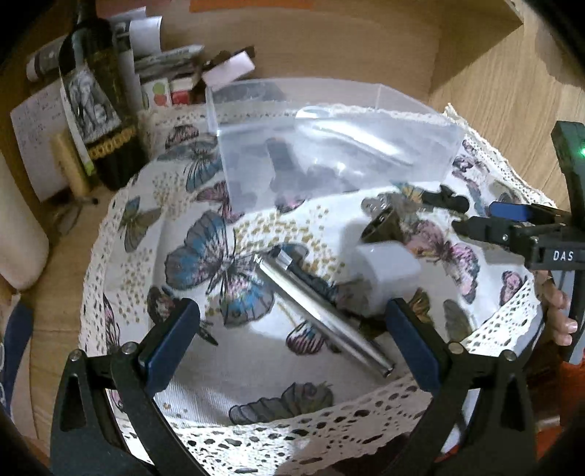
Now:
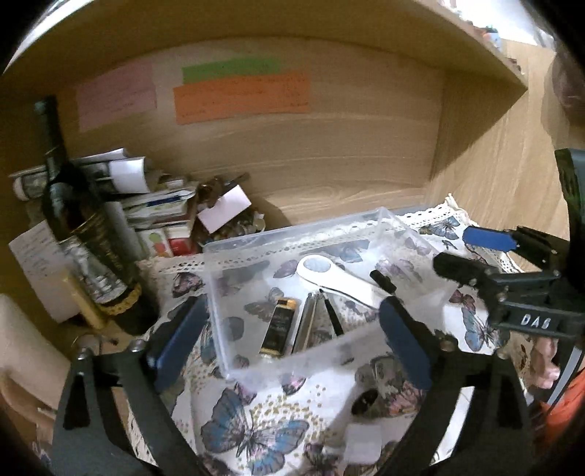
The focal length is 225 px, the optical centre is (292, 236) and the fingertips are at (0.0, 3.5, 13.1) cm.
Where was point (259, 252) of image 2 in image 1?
[259, 110]
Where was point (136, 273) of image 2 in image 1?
[134, 118]
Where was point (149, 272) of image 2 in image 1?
[145, 125]
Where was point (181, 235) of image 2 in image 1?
[185, 87]
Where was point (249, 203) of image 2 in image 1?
[253, 68]
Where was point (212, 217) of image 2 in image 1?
[216, 78]
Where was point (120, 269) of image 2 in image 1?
[119, 104]
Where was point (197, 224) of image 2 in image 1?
[201, 84]
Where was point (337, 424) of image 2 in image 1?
[344, 255]
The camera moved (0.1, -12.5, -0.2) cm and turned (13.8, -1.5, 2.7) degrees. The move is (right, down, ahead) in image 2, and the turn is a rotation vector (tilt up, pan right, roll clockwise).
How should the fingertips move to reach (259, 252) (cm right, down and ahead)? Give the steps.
Match in image 1: (259, 110)
Lens distortion: too large to triangulate
Estimated depth: about 30.7 cm
Right of the camera = (x - centre x) * depth / focal length = (259 - 292) * 30.7 / 225 = -4.5 cm
Down from the camera = (y - centre y) * depth / focal length = (252 - 236) * 30.7 / 225 = 2.2 cm
From the fingertips = (right, down, depth) - fingertips = (-4.5, 2.2, 30.7) - (0.0, 3.5, 13.1) = (-4.5, -1.3, 17.6) cm
Between the fingers? no
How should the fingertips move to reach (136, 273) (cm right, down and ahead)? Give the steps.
Match in image 1: (134, 118)
Lens distortion: too large to triangulate
Estimated depth: about 21.7 cm
Right of the camera: about -18.5 cm
Down from the camera: about 4.4 cm
From the fingertips = (right, down, depth) - fingertips = (-18.5, 4.4, 21.7) - (0.0, 3.5, 13.1) = (-18.5, 0.9, 8.6) cm
Between the fingers? no
